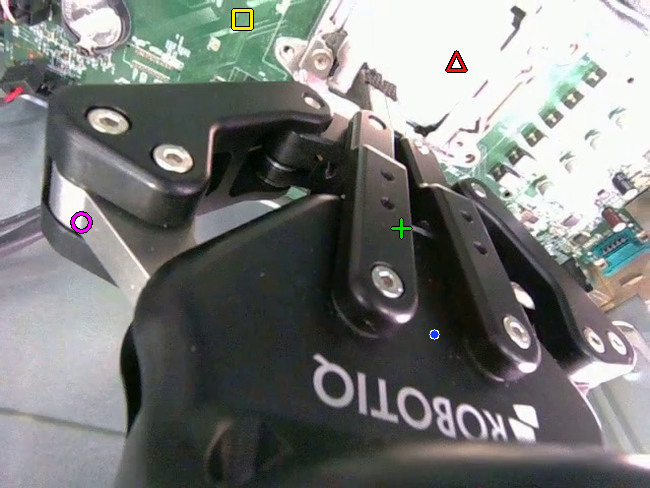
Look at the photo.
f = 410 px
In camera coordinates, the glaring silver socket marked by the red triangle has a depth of 15 centimetres.
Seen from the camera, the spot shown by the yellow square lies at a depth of 15 centimetres.
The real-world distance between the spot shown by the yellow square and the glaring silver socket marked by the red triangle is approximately 8 centimetres.
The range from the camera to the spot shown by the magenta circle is 8 centimetres.
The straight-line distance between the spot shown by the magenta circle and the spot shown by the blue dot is 7 centimetres.
